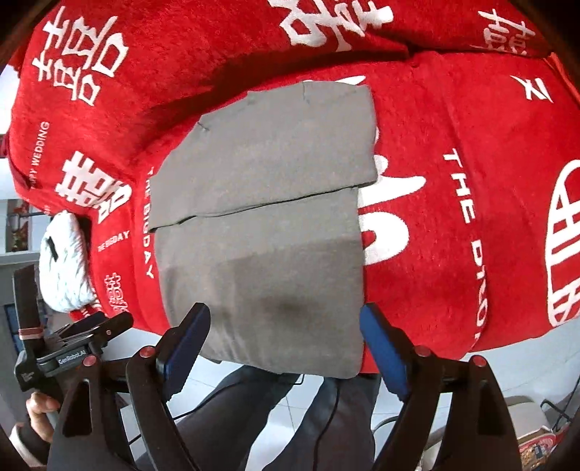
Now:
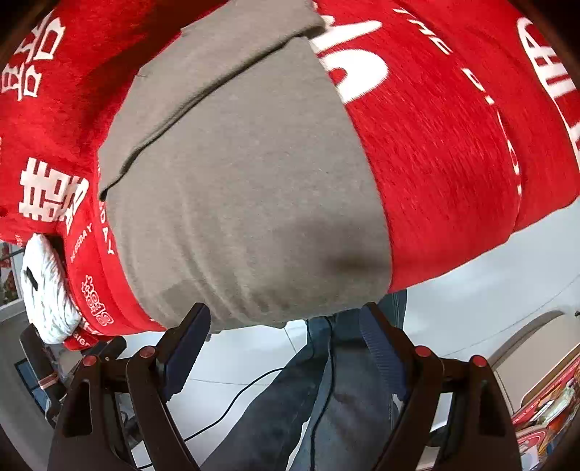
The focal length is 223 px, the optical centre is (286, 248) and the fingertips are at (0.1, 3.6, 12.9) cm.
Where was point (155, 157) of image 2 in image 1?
[209, 231]
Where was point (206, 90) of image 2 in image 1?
[262, 203]
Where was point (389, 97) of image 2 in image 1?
[397, 267]
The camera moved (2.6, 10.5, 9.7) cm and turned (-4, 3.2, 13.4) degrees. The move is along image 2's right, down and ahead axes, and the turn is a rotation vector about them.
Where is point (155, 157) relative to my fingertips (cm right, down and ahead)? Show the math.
Match in image 1: (209, 231)
Lens distortion: too large to triangulate
Estimated depth ≈ 24.4 cm
Right of the camera ≈ -17.5 cm
Down from the camera ≈ -12.2 cm
From the fingertips = (right, down, depth) - fingertips = (-17.5, -12.2, 24.4) - (0.1, 3.6, 12.9) = (-17.6, -15.8, 11.5) cm
Would closing now pinch that exact spot? no
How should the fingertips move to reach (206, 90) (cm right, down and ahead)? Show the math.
Match in image 1: (262, 203)
Lens distortion: too large to triangulate
Estimated depth ≈ 19.6 cm
Right of the camera ≈ -9.2 cm
Down from the camera ≈ -18.1 cm
From the fingertips = (right, down, depth) - fingertips = (-9.2, -18.1, 19.6) - (0.1, 3.6, 12.9) = (-9.3, -21.7, 6.7) cm
Would closing now pinch that exact spot? no
